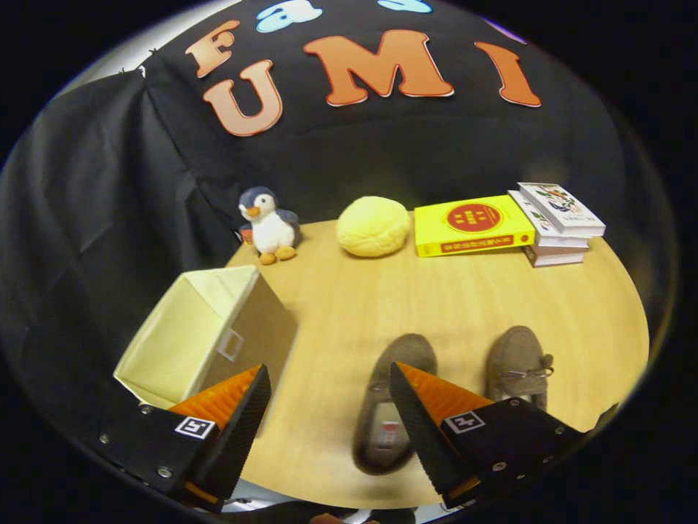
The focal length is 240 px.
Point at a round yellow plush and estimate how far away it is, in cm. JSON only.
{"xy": [371, 228], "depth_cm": 48.2}
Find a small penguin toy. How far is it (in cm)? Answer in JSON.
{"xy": [275, 223], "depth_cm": 60.0}
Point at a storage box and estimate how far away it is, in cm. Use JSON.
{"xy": [249, 330], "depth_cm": 29.8}
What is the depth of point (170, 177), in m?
0.760
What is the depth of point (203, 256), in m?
0.954
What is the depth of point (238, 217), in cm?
97.4
